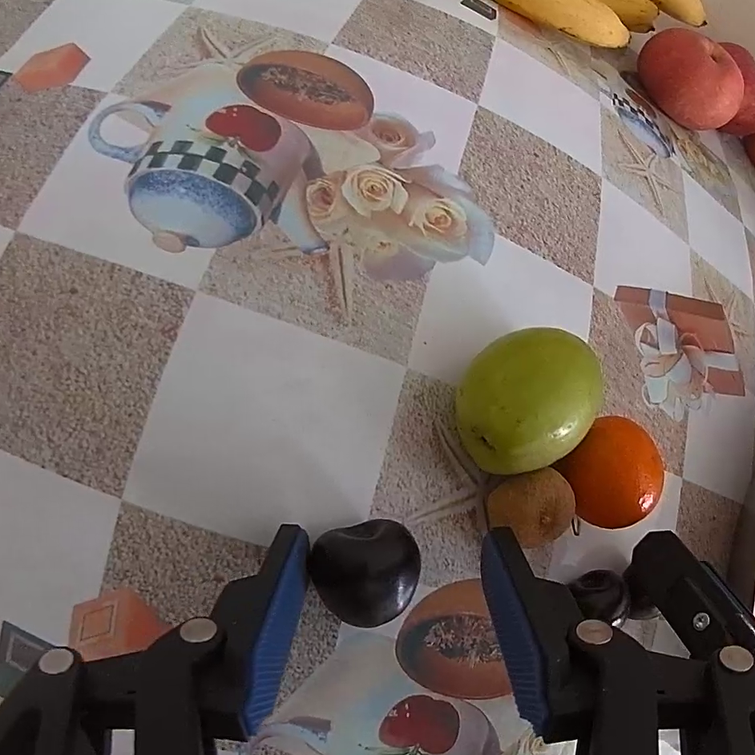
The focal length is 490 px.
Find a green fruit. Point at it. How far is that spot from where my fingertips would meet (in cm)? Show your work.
Where the fingertips would meet: at (390, 536), depth ≈ 13.1 cm
Green fruit: at (531, 394), depth ≈ 12.3 cm
Ahead = object depth - fingertip depth = 12.3 - 13.1 = -0.8 cm
Right of the fingertips ≈ 3.6 cm
Down from the fingertips ≈ -3.8 cm
Distance = √(ahead² + right² + down²) = √((-0.8)² + 3.6² + (-3.8)²) = 5.3 cm
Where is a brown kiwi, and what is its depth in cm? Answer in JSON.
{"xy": [531, 502], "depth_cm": 13.2}
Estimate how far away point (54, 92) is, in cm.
11.9
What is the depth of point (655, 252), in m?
0.20
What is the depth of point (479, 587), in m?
0.14
